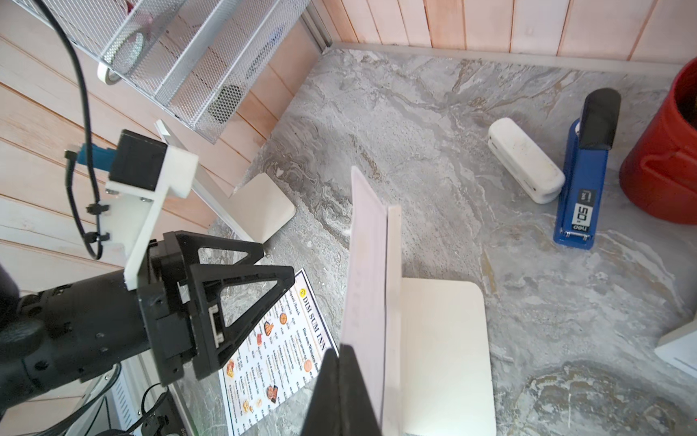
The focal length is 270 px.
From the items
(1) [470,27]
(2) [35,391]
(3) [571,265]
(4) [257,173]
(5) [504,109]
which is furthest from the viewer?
(4) [257,173]

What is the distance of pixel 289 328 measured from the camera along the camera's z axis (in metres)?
0.423

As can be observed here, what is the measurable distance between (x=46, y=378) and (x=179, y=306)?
0.226 feet

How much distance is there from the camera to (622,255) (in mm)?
281

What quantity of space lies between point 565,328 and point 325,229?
1.056 ft

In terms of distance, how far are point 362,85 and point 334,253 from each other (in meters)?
0.318

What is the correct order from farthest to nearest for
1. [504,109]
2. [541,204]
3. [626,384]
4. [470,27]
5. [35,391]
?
[470,27]
[504,109]
[541,204]
[626,384]
[35,391]

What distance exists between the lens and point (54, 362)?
147mm

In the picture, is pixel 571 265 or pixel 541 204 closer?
pixel 571 265

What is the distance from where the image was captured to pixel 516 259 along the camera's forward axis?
320 mm

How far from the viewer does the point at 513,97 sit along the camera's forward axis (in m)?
0.384

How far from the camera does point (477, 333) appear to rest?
0.313m

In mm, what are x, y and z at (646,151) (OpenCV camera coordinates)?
(263, -55, 247)

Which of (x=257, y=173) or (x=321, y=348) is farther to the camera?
(x=257, y=173)

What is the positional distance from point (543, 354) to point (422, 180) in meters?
0.233

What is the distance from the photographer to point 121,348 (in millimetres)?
166

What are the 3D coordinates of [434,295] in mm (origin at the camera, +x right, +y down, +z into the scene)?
(106, 89, 346)

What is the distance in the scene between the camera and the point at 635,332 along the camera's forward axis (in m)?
0.260

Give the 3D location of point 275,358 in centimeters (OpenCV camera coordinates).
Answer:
(-11.2, 19.8, 41.8)

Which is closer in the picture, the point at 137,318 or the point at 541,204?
the point at 137,318

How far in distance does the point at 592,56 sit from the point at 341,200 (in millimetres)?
391

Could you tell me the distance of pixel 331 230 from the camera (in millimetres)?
452

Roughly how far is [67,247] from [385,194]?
22.45 inches
